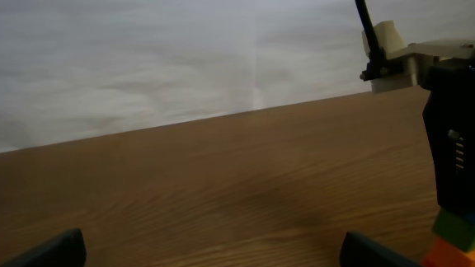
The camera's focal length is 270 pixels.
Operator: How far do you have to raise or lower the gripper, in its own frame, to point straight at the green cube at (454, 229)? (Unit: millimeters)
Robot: Go 81 mm down.
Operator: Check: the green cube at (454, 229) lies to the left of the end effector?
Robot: no
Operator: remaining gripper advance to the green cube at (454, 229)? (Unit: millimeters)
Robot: Estimated 106 mm.
